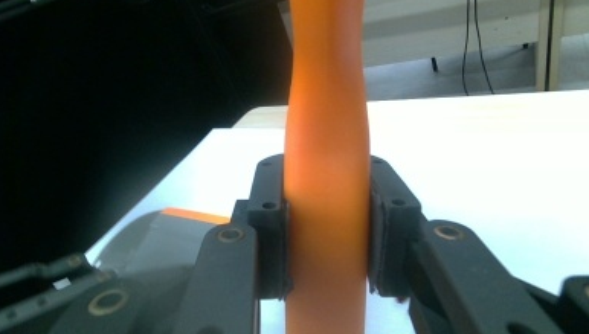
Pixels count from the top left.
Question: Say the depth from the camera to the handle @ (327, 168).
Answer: Approximately 8.1 centimeters.

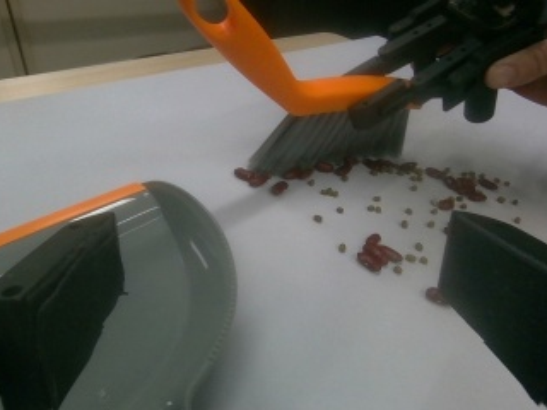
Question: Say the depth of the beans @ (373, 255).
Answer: Approximately 23.5 centimeters.

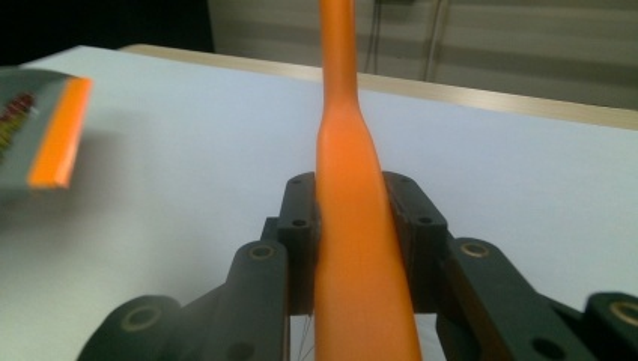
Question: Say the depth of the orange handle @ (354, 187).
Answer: Approximately 9.8 centimeters.

